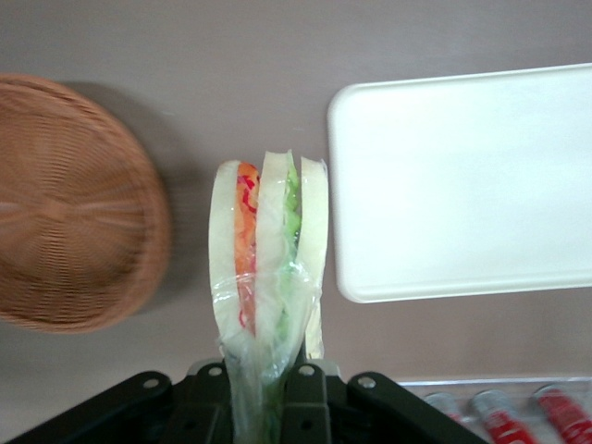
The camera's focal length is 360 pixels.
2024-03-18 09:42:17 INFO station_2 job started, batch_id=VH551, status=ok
Operator: What's the z-distance of the reddish-brown wicker basket at (65, 203) from the camera? Use meters. Round it.
Robot: 0.42
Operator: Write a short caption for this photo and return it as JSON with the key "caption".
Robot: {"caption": "A gripper holding a wrapped sandwich between a round wicker basket and a white tray"}
Operator: depth check: the spot at pixel (408, 331) beyond the sandwich at (269, 251)? Answer yes or no.
Robot: yes
Operator: Which is the far one, the spot at pixel (453, 370) or the cream tray at (462, 184)?
Robot: spot at pixel (453, 370)
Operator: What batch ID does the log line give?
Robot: The batch ID in the log line is VH551.
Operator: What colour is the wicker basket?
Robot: Reddish brown
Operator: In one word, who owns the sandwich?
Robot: Unknown
